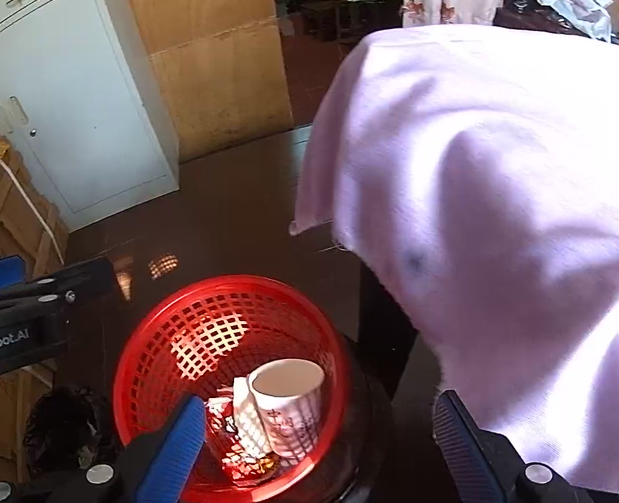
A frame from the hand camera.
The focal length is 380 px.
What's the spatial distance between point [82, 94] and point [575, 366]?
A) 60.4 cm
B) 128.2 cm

B

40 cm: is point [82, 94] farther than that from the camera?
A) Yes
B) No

A

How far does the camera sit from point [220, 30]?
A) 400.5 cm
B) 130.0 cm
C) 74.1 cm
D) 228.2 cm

B

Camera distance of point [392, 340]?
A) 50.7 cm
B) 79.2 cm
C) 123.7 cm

A

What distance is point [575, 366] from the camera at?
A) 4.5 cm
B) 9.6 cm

B

